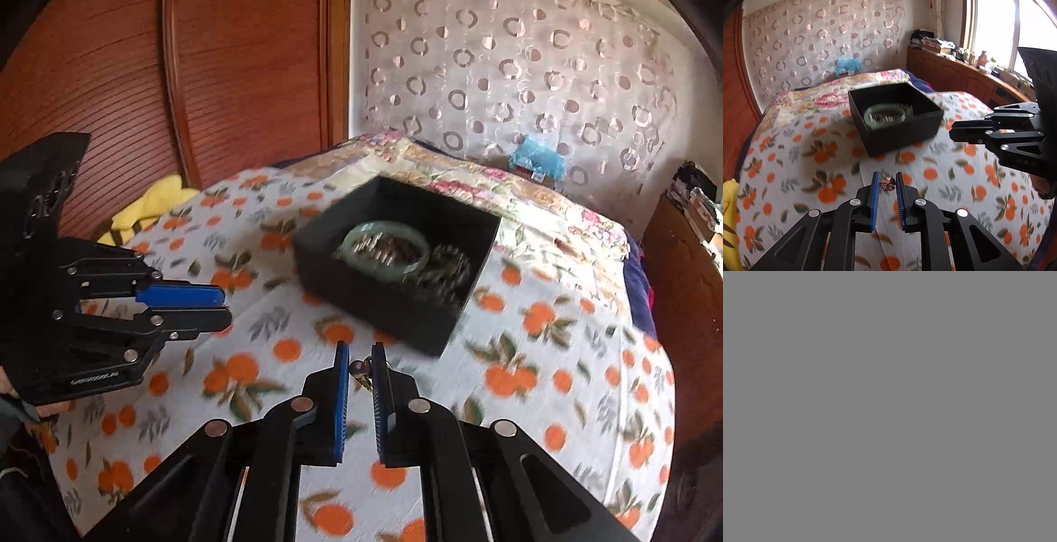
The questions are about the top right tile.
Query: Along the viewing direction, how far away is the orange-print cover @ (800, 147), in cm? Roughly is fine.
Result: 21
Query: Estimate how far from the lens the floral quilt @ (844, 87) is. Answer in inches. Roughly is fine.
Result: 43
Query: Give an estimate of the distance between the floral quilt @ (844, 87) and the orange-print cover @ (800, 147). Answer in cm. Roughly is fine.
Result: 101
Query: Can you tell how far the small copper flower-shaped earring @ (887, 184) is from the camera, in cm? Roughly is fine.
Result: 12
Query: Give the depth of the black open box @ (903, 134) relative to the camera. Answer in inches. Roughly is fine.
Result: 8
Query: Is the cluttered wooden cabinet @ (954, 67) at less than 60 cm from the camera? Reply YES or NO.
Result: NO.
